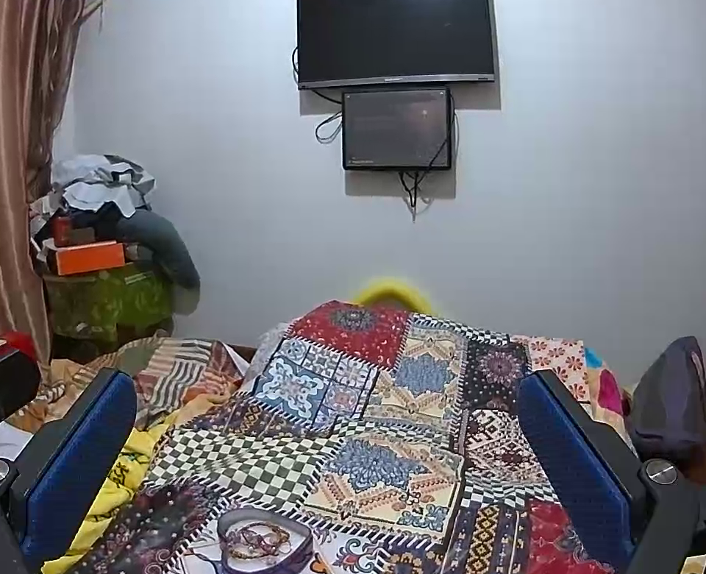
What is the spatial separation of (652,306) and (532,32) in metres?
1.116

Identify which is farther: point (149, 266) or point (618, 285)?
point (149, 266)

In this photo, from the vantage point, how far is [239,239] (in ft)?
6.111

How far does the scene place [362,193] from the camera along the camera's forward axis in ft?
5.521

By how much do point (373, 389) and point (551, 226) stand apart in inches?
40.16

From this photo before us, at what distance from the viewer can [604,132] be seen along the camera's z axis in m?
1.381

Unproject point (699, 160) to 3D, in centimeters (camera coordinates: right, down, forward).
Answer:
(131.6, -43.4, 128.8)

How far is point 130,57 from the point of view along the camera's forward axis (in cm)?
180.3

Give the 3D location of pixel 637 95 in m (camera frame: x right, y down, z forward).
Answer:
(1.052, -0.663, 1.308)

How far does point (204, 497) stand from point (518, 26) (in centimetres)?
167.1

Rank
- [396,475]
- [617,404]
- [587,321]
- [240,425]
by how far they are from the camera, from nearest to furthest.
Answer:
1. [396,475]
2. [240,425]
3. [617,404]
4. [587,321]

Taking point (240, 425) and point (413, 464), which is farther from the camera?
point (240, 425)

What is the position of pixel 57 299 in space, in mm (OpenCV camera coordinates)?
(-1244, 76, 1634)

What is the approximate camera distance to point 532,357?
3.053ft

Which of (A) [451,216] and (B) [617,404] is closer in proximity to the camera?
(B) [617,404]

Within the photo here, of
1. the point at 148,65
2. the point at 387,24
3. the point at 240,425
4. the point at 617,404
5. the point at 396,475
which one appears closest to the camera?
the point at 396,475

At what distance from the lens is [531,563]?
1.274ft

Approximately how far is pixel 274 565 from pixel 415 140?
55.22 inches

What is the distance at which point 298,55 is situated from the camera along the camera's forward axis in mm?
1538

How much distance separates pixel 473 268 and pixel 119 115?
5.790ft

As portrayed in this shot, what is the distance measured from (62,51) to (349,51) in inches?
60.55

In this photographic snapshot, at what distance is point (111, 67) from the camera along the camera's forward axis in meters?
1.842

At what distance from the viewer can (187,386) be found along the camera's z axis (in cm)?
114.6
